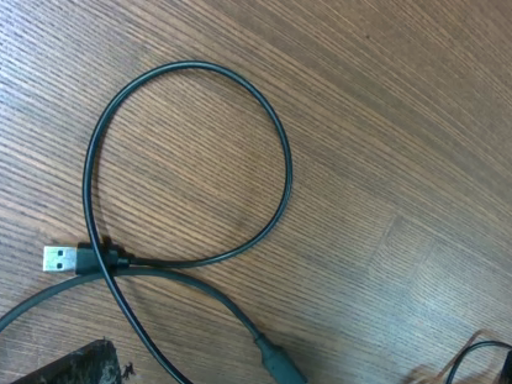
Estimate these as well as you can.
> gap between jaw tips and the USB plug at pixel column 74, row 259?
Around 13.8 centimeters.
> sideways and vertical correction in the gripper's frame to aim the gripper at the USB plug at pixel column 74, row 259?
Left by 10.8 centimeters / down by 2.2 centimeters.
